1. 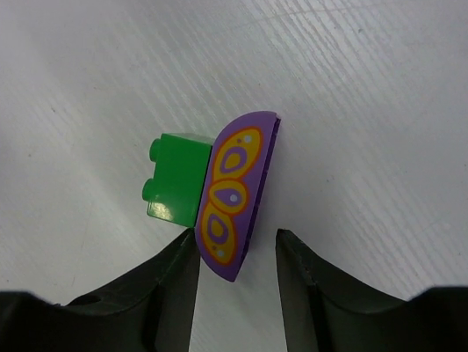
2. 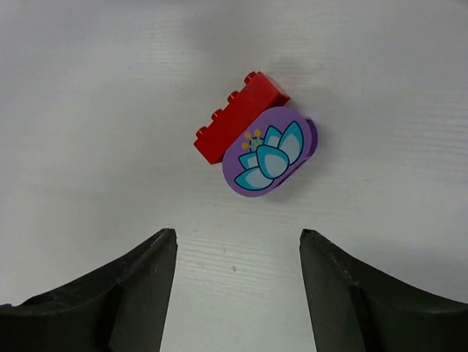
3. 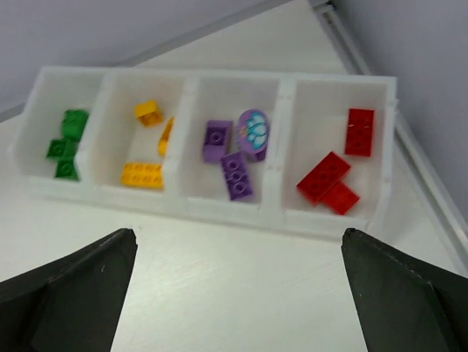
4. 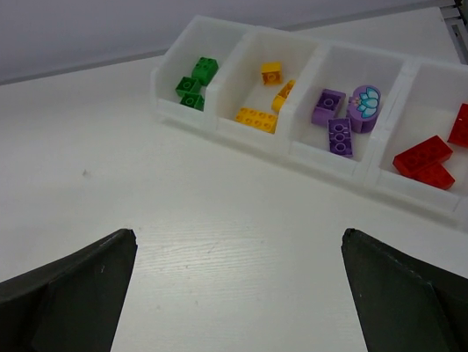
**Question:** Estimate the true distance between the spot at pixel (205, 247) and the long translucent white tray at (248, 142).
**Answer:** roughly 15.8 centimeters

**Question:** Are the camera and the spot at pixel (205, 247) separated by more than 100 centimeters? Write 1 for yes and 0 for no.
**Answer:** 0

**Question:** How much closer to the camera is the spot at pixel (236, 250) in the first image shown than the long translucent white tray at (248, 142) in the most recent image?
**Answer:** 37.3 centimeters

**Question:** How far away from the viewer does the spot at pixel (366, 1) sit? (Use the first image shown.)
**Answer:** roughly 13.4 centimeters

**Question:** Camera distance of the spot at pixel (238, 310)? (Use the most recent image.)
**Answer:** roughly 42.2 centimeters

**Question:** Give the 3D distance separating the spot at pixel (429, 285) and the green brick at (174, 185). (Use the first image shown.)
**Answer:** roughly 11.4 centimeters

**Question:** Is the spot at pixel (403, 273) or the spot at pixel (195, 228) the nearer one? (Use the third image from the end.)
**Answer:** the spot at pixel (403, 273)

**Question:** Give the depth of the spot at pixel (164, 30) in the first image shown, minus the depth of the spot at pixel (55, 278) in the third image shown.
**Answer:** 6.2 centimeters

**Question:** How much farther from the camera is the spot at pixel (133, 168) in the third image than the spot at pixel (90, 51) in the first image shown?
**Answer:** 31.1 centimeters

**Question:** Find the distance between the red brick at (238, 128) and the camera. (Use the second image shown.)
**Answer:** roughly 21.6 centimeters

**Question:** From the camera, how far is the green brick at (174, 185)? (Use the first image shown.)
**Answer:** roughly 12.6 centimeters

